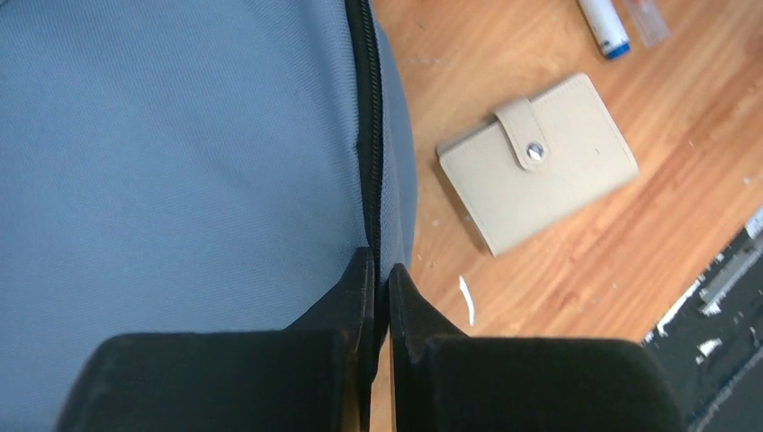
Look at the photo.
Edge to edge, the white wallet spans 103 mm.
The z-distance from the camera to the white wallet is 233 mm.
